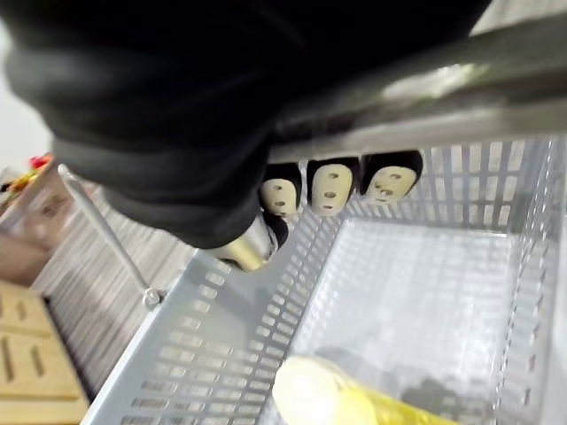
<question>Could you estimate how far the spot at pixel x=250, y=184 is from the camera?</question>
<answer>7.0 cm</answer>
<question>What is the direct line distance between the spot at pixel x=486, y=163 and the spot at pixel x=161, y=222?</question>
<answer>25.4 cm</answer>
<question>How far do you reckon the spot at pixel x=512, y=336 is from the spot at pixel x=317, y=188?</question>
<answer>16.7 cm</answer>
